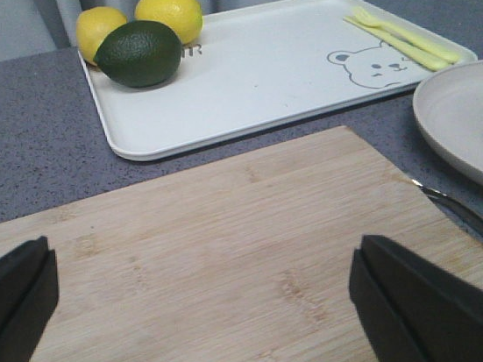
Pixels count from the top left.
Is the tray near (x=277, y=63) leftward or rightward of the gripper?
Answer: Right
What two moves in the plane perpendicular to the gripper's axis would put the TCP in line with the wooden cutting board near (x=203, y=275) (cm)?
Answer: Right 0.2 cm and down 7.3 cm
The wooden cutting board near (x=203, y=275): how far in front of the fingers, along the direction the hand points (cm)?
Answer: About 11.2 cm
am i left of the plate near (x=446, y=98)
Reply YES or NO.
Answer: YES
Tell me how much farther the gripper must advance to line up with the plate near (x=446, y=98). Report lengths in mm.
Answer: About 286 mm
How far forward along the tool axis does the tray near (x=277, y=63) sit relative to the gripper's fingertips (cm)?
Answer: About 38.3 cm
